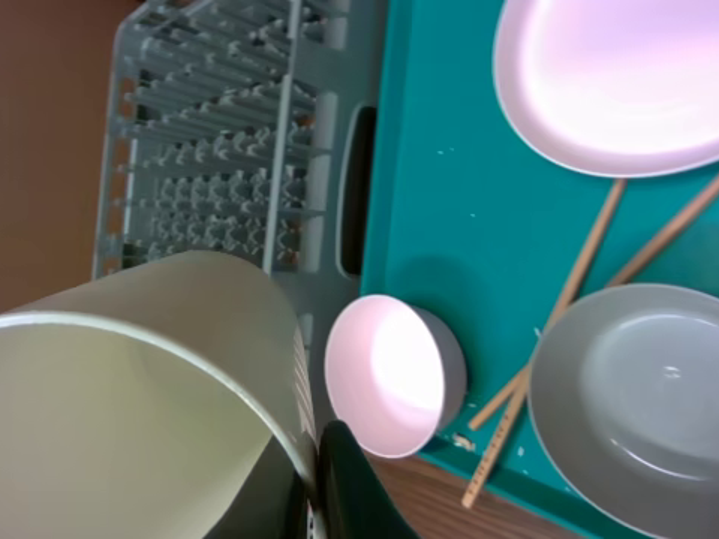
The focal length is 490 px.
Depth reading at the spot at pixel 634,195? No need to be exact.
297 mm

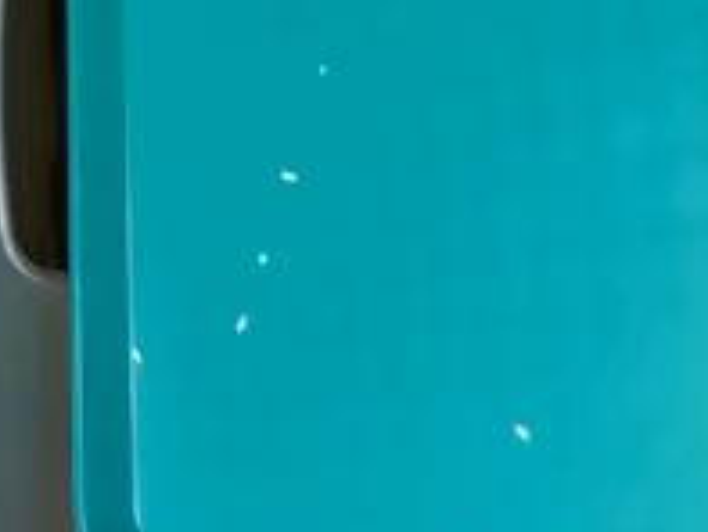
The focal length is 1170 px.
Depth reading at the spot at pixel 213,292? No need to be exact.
396 mm

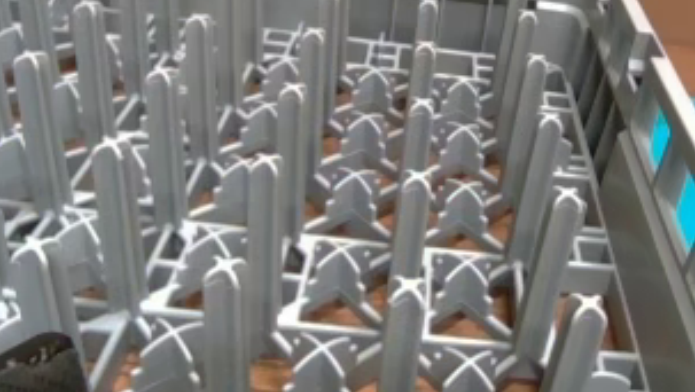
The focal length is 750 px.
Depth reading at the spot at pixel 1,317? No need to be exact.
301 mm

